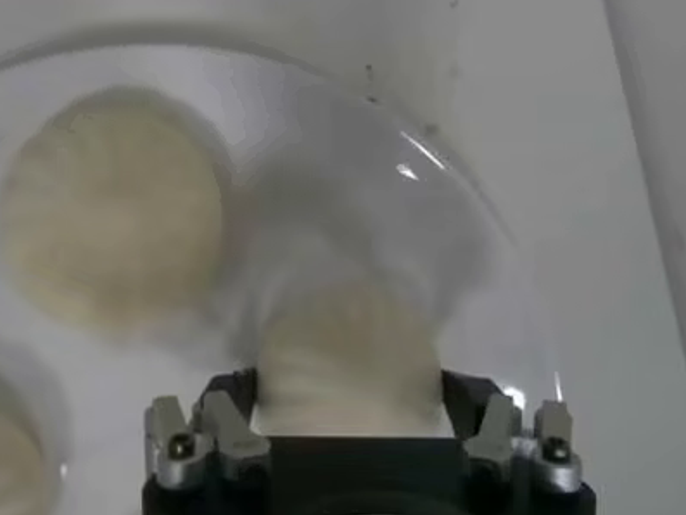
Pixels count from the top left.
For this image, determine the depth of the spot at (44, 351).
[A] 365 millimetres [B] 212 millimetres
B
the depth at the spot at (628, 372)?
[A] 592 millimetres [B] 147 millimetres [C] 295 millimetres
C
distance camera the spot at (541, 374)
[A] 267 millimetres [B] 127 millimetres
A
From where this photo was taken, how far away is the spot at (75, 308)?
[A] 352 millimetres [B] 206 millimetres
B
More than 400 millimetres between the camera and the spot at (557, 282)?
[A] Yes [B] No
B
